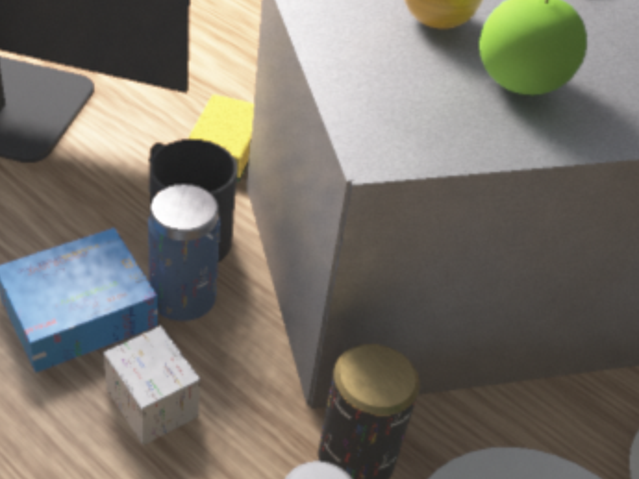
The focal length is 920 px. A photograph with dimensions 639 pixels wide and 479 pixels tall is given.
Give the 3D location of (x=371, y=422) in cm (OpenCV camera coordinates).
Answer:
(3.8, 13.8, 70.3)

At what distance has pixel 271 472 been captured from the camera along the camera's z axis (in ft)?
2.57

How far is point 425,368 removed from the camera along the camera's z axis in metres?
0.83

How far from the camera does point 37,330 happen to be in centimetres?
80.0

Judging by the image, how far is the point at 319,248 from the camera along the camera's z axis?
2.403 feet

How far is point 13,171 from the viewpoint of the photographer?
1.00 meters

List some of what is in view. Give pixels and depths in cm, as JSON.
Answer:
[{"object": "box", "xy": [76, 298], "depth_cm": 83.0}, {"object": "jar", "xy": [184, 252], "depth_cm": 80.8}]

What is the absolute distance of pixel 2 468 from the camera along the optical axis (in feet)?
2.47

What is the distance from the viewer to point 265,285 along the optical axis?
92.8cm

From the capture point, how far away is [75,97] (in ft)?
3.58

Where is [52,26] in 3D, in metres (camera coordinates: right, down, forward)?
(-0.289, -0.230, 0.972)
